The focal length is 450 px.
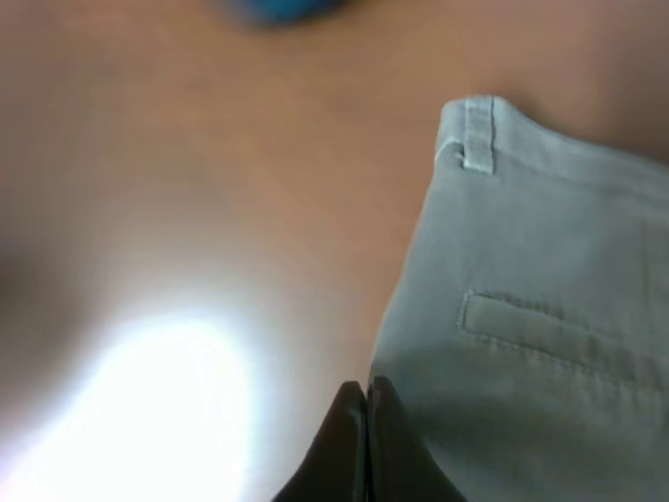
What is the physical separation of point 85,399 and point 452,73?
9.90 inches

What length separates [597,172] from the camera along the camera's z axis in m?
0.224

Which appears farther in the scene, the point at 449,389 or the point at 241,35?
the point at 241,35

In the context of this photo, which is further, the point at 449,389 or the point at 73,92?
the point at 73,92

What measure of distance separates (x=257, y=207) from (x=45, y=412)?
147 mm

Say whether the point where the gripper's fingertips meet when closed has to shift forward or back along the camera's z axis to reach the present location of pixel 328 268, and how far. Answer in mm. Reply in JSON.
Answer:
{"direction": "forward", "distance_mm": 137}

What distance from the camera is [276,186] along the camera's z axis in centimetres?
23.6

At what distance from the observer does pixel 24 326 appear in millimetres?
238

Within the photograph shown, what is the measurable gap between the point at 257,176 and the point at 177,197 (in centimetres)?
4.3

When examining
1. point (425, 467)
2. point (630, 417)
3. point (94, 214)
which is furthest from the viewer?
point (94, 214)

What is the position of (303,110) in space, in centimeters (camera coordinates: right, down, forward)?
(-1.6, -7.4, 23.9)

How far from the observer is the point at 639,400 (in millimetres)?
211

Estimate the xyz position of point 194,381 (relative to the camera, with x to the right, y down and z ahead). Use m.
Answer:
(-0.070, 0.065, 0.231)

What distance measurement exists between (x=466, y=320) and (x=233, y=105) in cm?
16.4

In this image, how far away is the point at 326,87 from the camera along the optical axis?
0.784ft

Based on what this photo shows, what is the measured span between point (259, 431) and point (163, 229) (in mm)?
113

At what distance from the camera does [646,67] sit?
229 millimetres

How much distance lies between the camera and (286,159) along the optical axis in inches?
9.34

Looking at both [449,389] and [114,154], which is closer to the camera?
[449,389]

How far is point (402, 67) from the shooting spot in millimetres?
237

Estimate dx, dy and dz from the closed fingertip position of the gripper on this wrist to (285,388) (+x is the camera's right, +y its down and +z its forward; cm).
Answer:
(-3.0, 3.4, 13.3)

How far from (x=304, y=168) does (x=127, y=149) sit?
9.4 cm

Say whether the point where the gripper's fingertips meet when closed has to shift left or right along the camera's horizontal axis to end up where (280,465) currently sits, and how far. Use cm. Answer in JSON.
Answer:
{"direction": "left", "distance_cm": 3.2}

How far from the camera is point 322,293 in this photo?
230mm

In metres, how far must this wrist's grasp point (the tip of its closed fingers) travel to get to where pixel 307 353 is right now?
0.136

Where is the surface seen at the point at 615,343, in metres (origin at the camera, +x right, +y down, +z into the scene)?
(0.139, 0.046, 0.214)

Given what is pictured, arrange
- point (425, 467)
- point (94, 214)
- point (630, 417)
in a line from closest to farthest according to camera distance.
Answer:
point (425, 467), point (630, 417), point (94, 214)
